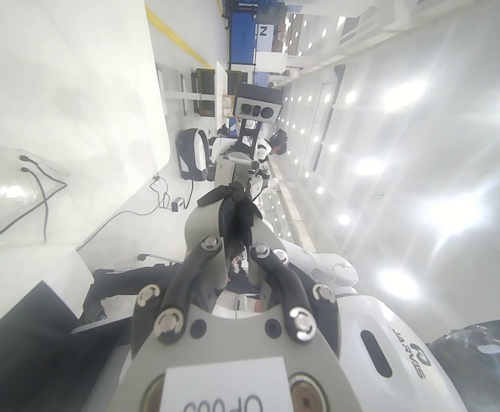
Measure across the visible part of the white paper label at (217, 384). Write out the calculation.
Physical span ~ 3.5 cm
Edge pixels: (164, 384), (288, 384)
Span in pixels = 288 - 164 = 124 px
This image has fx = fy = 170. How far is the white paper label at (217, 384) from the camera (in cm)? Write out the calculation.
Depth = focal length * physical span / span in pixels = 170 * 3.5 / 124 = 4.8 cm
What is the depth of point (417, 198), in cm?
336.9
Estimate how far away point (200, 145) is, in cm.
232.7
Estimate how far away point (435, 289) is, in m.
3.078
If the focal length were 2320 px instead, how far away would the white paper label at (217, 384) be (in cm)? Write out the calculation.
Depth = focal length * physical span / span in pixels = 2320 * 3.5 / 124 = 65.5 cm
